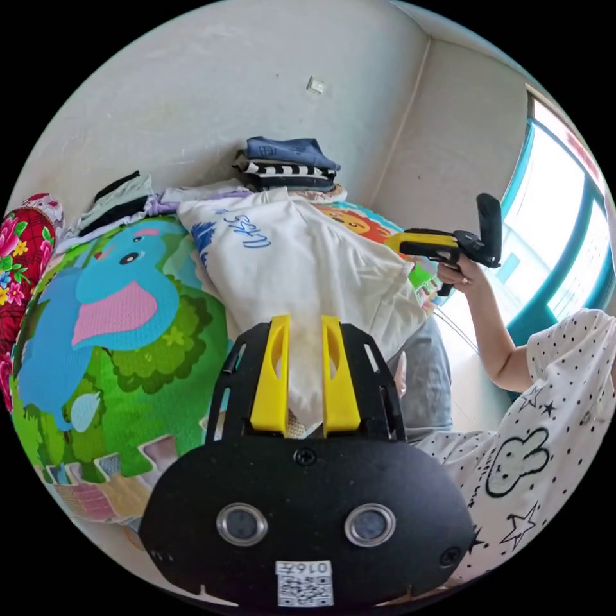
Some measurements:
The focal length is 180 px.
**Estimate the distance between the camera and point (259, 362). Use inches.**
3.3

**Which lies at a shorter distance from the camera: point (201, 330) or point (332, 412)?**
point (332, 412)

**So is point (195, 326) further from the camera than 7 inches, would you say? Yes or no?**
Yes.

**Give the 3D distance separating point (260, 177) and point (259, 362). Use inches.**
34.1

